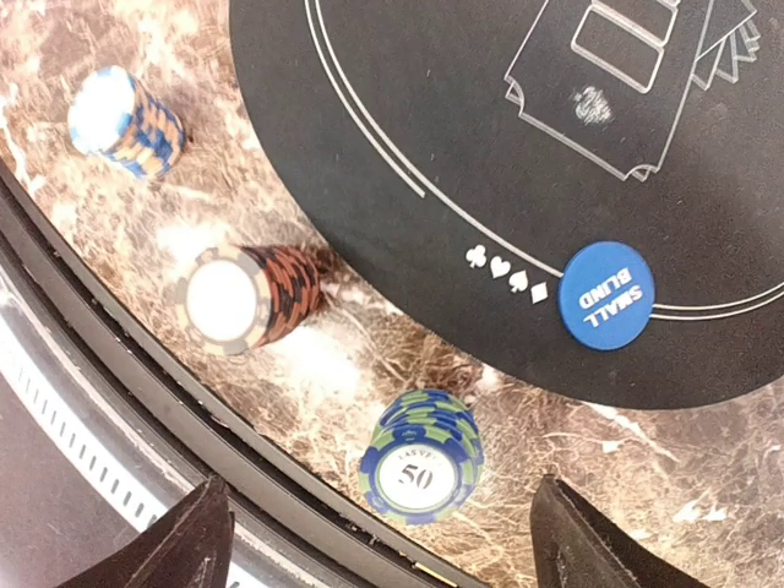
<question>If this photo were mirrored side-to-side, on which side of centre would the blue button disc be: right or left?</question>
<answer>left</answer>
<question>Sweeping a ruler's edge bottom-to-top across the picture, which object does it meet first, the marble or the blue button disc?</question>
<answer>the marble</answer>
